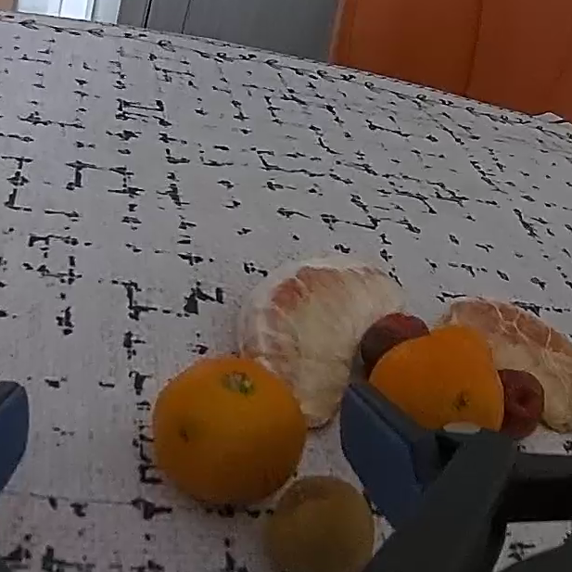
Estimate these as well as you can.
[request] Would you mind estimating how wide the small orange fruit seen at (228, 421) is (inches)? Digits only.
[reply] 1.5
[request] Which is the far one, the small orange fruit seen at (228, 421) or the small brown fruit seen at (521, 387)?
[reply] small brown fruit
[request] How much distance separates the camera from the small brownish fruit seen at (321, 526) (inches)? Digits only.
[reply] 5.8
